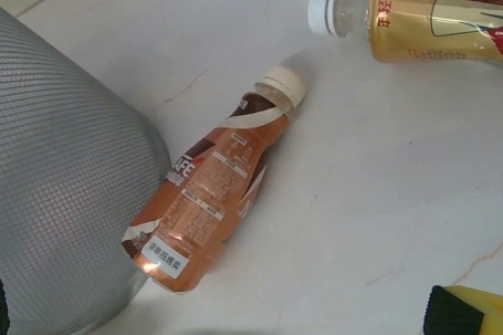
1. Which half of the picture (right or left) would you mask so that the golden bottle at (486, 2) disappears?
right
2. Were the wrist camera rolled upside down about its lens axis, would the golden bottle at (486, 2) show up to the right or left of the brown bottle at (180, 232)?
left
